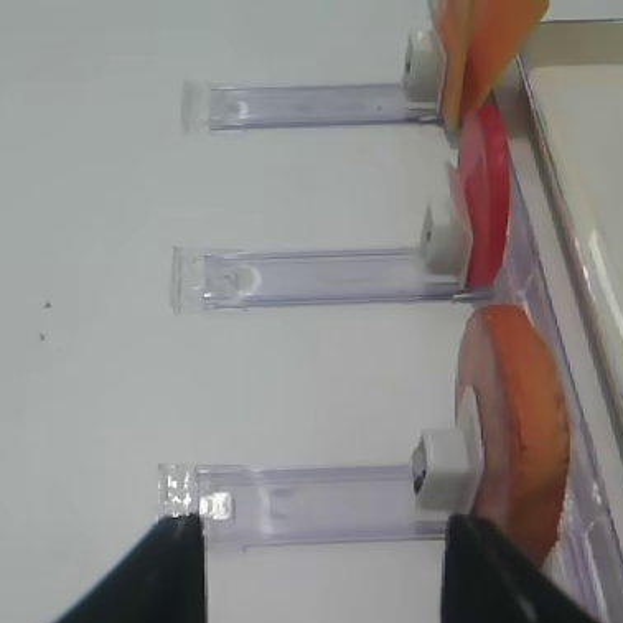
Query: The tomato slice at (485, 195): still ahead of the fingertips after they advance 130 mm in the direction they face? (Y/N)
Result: Y
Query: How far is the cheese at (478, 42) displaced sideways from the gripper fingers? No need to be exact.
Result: Roughly 90 mm to the right for the cheese at (478, 42).
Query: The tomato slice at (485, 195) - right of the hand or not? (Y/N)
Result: Y
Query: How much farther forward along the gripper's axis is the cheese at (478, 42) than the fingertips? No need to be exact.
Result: Still 370 mm.
